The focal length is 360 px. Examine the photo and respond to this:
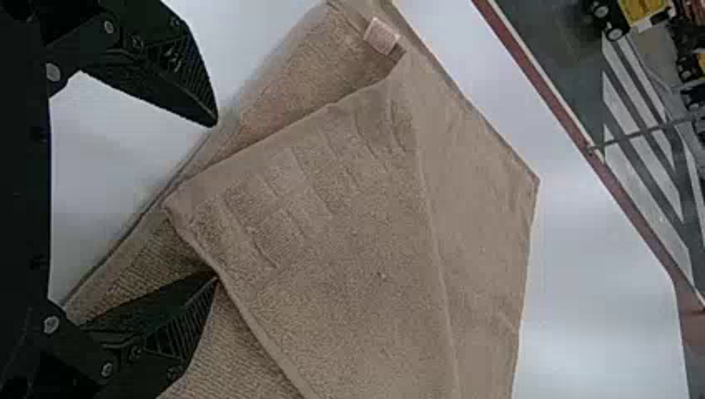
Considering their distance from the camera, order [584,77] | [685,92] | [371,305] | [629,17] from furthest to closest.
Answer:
[685,92], [629,17], [584,77], [371,305]

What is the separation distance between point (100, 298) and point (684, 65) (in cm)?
1015.2

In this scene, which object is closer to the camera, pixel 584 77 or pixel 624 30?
pixel 584 77

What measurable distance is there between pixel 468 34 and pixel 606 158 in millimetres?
3678

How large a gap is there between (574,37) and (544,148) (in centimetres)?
422.9

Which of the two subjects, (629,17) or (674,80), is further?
(674,80)

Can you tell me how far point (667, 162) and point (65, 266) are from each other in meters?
6.594

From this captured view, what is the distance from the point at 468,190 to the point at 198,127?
258 mm

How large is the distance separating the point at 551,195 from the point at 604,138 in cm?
378.1

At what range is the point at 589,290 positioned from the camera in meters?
0.486

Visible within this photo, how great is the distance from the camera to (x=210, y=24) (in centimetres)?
23.9

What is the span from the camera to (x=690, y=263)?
14.003 feet

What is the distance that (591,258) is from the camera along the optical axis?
20.27 inches

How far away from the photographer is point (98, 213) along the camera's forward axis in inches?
6.98

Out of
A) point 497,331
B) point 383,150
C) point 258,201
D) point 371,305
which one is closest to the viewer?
point 258,201

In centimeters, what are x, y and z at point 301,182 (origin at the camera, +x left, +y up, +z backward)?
(3.4, 1.1, -24.2)

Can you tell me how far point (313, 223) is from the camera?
0.785ft

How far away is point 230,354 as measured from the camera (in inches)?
7.55

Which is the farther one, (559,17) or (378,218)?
(559,17)

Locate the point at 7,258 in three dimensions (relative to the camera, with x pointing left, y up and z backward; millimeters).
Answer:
(89, -16, -92)

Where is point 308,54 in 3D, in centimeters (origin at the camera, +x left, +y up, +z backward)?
(3.4, 11.1, -27.7)

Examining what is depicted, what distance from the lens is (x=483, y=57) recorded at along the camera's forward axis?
1.518ft

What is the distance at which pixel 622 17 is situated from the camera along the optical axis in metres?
4.486
